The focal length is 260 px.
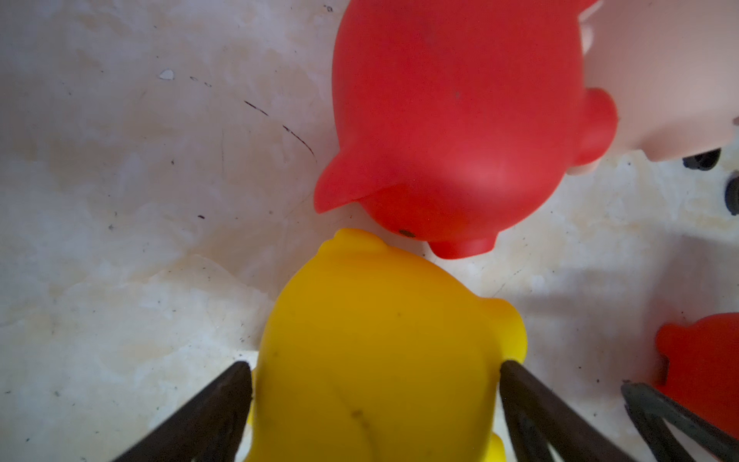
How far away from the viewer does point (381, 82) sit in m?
0.08

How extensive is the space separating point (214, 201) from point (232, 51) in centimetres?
8.1

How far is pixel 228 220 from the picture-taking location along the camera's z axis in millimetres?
152

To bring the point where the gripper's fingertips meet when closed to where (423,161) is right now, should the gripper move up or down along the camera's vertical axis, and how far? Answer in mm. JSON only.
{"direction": "up", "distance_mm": 71}

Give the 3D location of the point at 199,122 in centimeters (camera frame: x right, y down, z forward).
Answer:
(-9.8, -5.6, 14.7)

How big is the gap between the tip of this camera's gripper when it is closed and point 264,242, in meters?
0.10

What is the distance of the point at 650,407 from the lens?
0.14 m

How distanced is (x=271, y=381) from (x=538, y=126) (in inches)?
4.47

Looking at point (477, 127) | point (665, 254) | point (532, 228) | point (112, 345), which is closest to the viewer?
point (477, 127)

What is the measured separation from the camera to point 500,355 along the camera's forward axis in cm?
9.1

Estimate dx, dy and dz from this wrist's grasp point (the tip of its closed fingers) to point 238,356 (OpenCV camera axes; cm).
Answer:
(-8.1, 2.2, 6.1)

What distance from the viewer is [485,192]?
8.7 cm

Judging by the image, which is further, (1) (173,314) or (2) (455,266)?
(2) (455,266)

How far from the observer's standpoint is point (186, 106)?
0.14m

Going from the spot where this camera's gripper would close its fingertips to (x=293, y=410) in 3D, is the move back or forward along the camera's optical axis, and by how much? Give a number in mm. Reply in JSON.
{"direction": "back", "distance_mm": 18}

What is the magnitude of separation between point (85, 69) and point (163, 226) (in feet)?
0.28

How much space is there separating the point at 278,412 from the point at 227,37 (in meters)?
0.18

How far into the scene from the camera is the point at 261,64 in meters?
0.15

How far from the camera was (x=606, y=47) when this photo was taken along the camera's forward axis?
0.13m

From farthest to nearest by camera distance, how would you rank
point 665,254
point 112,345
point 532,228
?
1. point 665,254
2. point 532,228
3. point 112,345

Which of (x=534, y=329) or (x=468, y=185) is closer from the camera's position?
(x=468, y=185)

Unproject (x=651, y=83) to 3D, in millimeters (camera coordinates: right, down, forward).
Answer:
(132, -65, 122)

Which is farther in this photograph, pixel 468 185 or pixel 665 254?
pixel 665 254

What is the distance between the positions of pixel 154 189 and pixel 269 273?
0.07m

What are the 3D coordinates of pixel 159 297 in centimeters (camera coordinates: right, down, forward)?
(-12.1, 3.6, 14.6)

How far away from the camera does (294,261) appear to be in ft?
0.53

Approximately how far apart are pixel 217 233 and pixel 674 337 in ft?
1.19
